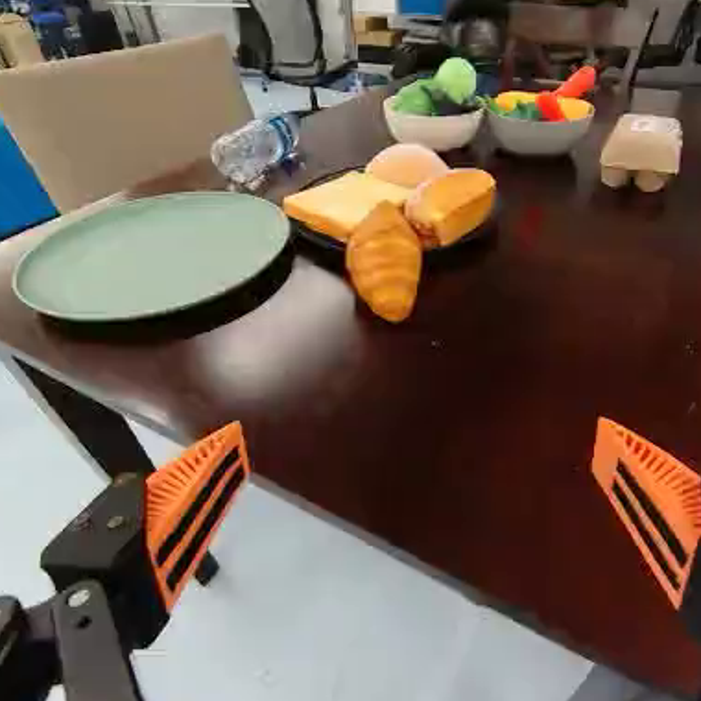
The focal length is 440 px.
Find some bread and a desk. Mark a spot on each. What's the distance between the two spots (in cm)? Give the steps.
Bread: pixel (344, 201), depth ≈ 47.8 cm
Desk: pixel (626, 364), depth ≈ 33.5 cm
Offset across the image ≈ 28.9 cm
Depth offset = 47.8 − 33.5 = 14.3 cm
Total distance = √(offset across the image² + depth offset²) = √(28.9² + 14.3²) = 32.2 cm
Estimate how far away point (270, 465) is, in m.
0.272
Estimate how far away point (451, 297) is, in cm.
40.4
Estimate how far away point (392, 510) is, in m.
0.248
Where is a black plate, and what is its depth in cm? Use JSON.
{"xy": [323, 240], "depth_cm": 45.7}
